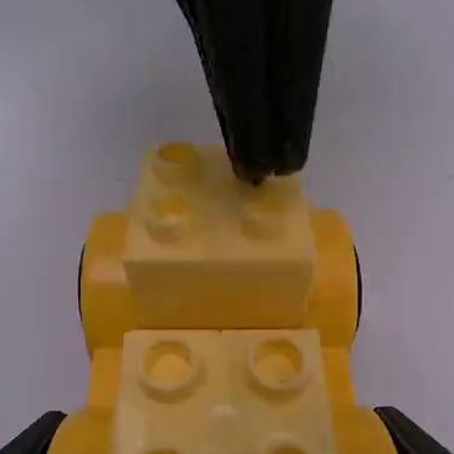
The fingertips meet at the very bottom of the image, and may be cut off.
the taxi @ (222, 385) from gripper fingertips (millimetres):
28
